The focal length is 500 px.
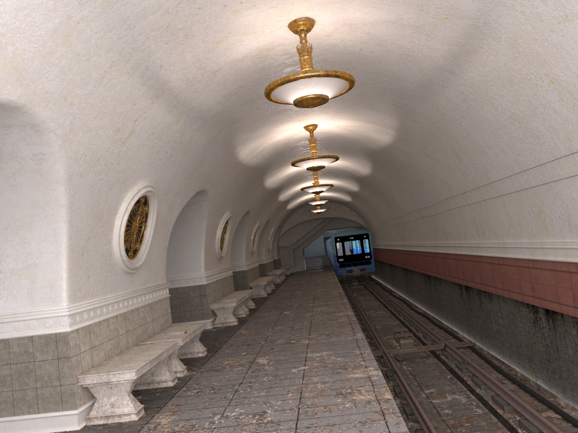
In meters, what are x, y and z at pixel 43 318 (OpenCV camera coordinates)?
(-2.49, 1.04, 5.08)

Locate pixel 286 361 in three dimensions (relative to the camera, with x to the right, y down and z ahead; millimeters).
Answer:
(-35, 1995, 6872)

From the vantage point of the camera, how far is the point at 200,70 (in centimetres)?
577

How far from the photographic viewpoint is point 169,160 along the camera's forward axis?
23.4 ft

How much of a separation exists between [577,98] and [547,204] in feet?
6.42

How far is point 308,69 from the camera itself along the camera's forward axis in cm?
548

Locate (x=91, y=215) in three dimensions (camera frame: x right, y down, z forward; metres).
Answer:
(-2.17, -0.02, 5.50)

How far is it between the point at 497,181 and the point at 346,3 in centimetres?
393

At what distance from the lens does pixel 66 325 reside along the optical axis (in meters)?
5.06

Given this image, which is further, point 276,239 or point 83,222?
point 276,239

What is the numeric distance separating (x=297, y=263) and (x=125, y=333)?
84.1 ft

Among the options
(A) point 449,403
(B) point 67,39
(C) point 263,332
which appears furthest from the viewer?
(C) point 263,332

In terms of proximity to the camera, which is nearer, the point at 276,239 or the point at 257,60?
the point at 257,60

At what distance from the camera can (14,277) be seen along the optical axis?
512 cm

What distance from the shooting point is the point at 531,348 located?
7.81m

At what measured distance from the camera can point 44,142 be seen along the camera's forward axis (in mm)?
4382

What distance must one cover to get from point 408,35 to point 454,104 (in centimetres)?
165

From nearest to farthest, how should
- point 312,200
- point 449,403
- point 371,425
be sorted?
point 371,425 → point 449,403 → point 312,200

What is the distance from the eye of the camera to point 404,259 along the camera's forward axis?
1839cm

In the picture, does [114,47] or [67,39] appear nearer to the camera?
[67,39]

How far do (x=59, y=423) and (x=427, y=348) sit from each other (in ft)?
25.4

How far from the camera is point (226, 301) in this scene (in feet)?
37.3

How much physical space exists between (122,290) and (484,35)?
519 cm
